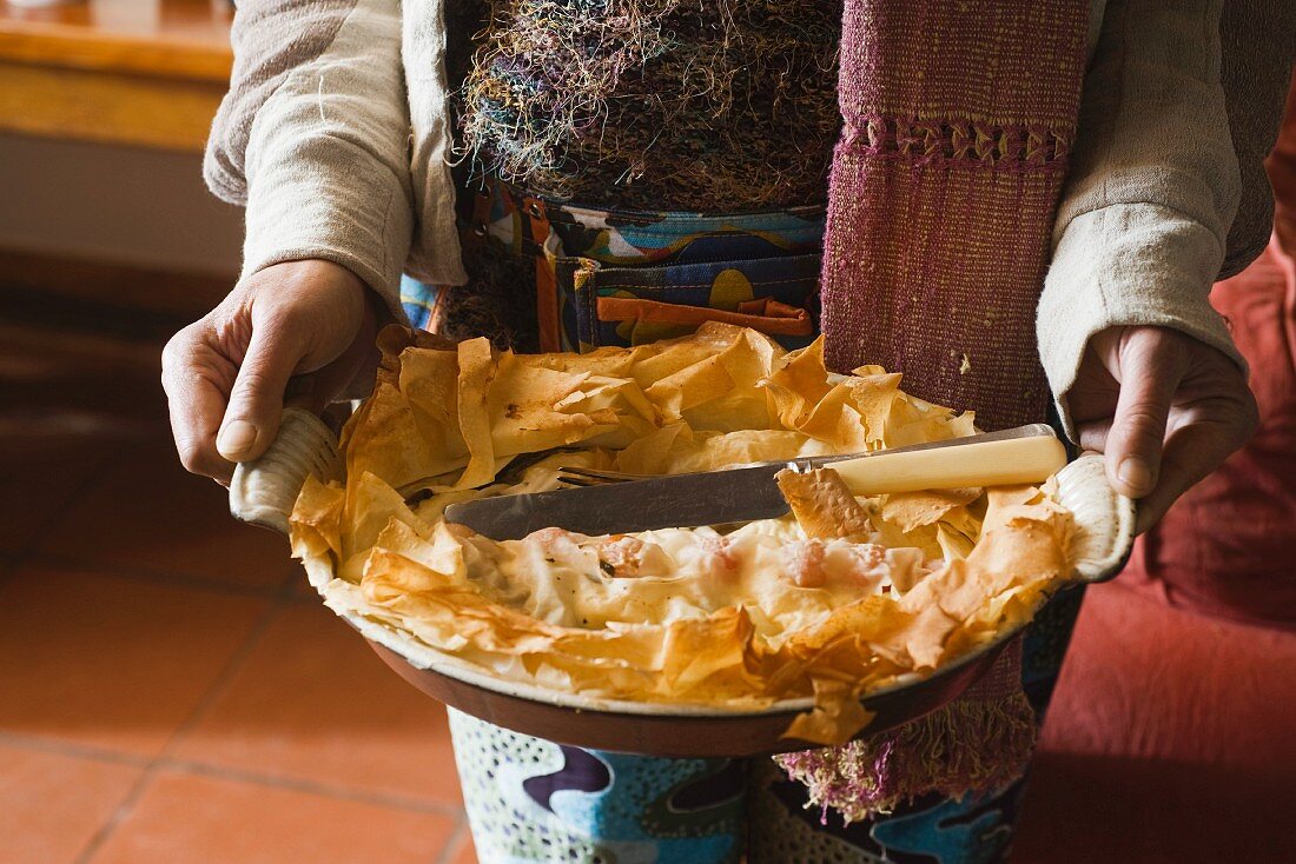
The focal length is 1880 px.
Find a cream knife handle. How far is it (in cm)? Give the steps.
Location: (956, 466)
Endpoints: (828, 466), (1064, 456)
Apparent size = √((1064 − 828)² + (466 − 456)²) = 236 px
Real size ≈ 9.5 cm
Distance from the camera = focal length × real size ÷ apparent size = 1880 × 9.5 ÷ 236 = 75.7 cm
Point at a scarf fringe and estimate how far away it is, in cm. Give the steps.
Location: (919, 758)
Endpoints: (792, 778), (1036, 730)
Apparent size = √((1036 − 792)² + (778 − 730)²) = 249 px
Real size ≈ 12.5 cm
Distance from the camera = focal length × real size ÷ apparent size = 1880 × 12.5 ÷ 249 = 94.4 cm
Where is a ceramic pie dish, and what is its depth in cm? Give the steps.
Location: (652, 719)
Endpoints: (231, 505), (1118, 570)
Apparent size = √((1118 − 231)² + (570 − 505)²) = 889 px
Real size ≈ 32.1 cm
Distance from the camera = focal length × real size ÷ apparent size = 1880 × 32.1 ÷ 889 = 67.9 cm
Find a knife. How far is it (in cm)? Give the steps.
Location: (762, 486)
Endpoints: (445, 517), (1063, 450)
Apparent size = √((1063 − 445)² + (517 − 450)²) = 622 px
Real size ≈ 25.0 cm
Distance from the camera = focal length × real size ÷ apparent size = 1880 × 25.0 ÷ 622 = 75.6 cm
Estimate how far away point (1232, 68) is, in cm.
87.4
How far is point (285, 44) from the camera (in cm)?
91.3
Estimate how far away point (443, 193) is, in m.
0.902
